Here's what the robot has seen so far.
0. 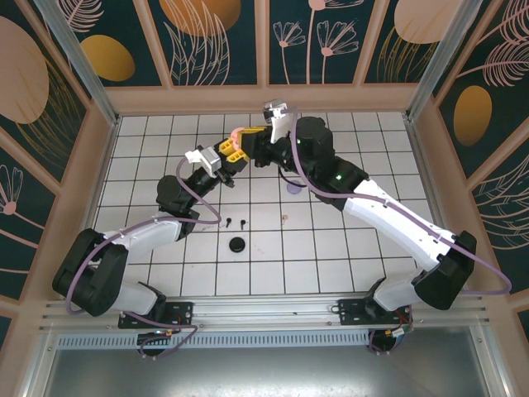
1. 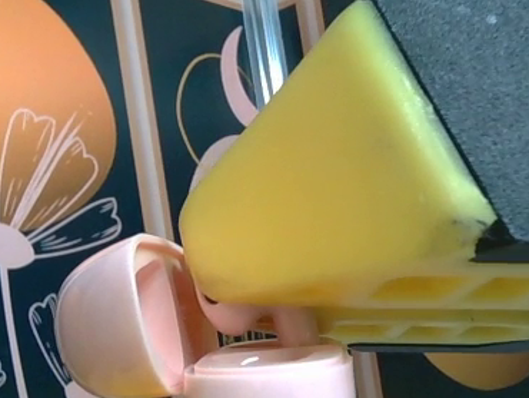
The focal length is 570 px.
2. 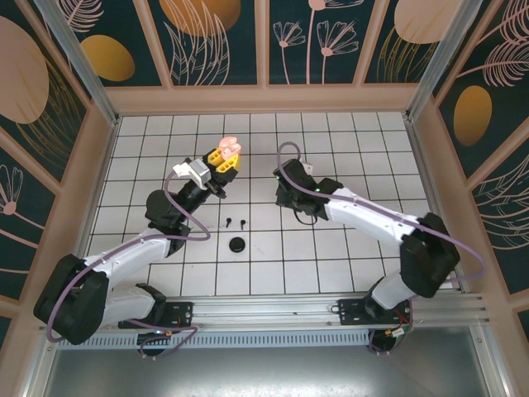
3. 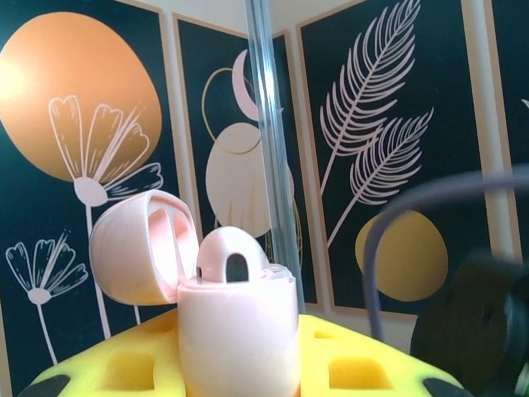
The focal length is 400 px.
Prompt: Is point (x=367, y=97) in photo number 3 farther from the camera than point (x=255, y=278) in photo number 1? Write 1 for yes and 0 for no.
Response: 1

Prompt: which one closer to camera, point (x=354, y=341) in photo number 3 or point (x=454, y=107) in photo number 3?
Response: point (x=354, y=341) in photo number 3

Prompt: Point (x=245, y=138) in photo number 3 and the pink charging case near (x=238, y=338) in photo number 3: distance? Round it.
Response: ~82 cm

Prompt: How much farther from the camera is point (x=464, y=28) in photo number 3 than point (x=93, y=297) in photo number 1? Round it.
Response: 59 cm

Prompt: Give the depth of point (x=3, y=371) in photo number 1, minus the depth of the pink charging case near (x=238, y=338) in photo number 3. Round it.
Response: 46 cm

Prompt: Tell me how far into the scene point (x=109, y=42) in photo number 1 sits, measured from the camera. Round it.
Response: ~68 cm

